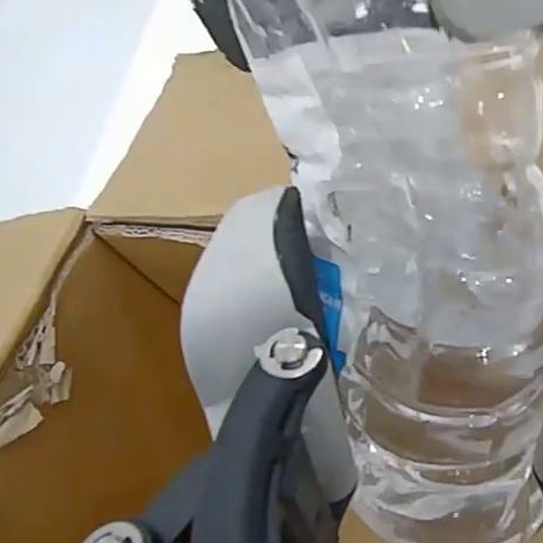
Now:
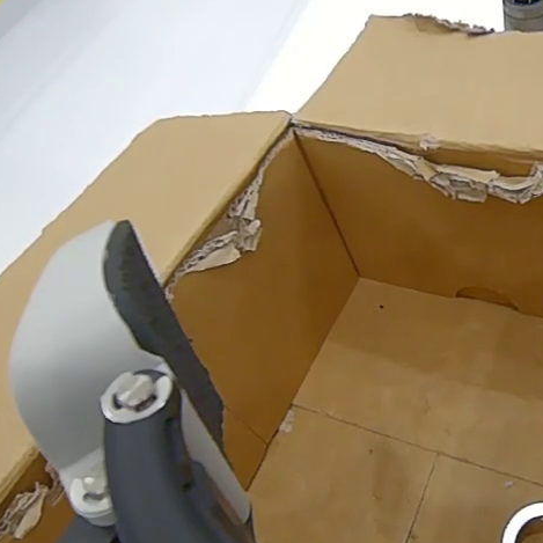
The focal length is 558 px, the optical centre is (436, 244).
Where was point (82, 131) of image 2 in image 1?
out of view
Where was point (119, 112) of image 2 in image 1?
out of view
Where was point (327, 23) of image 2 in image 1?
[169, 51]
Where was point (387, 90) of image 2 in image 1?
[200, 157]
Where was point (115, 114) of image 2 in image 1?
out of view
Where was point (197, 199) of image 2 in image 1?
out of view
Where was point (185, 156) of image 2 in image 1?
out of view
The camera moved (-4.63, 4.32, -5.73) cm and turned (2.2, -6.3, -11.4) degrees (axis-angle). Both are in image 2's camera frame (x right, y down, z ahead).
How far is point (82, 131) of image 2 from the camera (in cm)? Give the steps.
In image 1: out of view, so can't triangulate
Estimated depth ≈ 181.1 cm
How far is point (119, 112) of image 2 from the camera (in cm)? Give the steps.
In image 1: out of view, so can't triangulate
Estimated depth ≈ 184.3 cm
